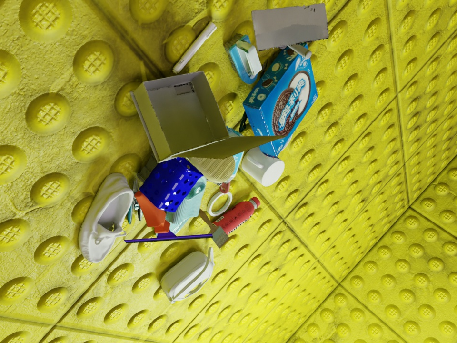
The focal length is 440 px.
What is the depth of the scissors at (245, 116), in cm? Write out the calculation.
Edges: (267, 59), (241, 133)
True span across the line of sight ≈ 20.6 cm
Span in the image = sqrt((267 - 241)^2 + (133 - 59)^2) = 78 px
Distance = focal length * true span / span in the image = 440 * 20.6 / 78 = 116.2 cm
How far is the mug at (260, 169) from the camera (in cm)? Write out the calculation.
Edges: (246, 153), (279, 178)
True span across the line of sight ≈ 12.3 cm
Span in the image = sqrt((279 - 246)^2 + (178 - 153)^2) = 41 px
Distance = focal length * true span / span in the image = 440 * 12.3 / 41 = 132.0 cm
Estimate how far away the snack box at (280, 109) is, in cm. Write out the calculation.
Edges: (311, 65), (259, 147)
True span across the line of sight ≈ 25.3 cm
Span in the image = sqrt((311 - 259)^2 + (147 - 65)^2) = 97 px
Distance = focal length * true span / span in the image = 440 * 25.3 / 97 = 114.8 cm
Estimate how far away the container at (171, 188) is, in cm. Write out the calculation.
Edges: (187, 160), (153, 204)
True span across the line of sight ≈ 12.9 cm
Span in the image = sqrt((187 - 153)^2 + (204 - 160)^2) = 56 px
Distance = focal length * true span / span in the image = 440 * 12.9 / 56 = 101.4 cm
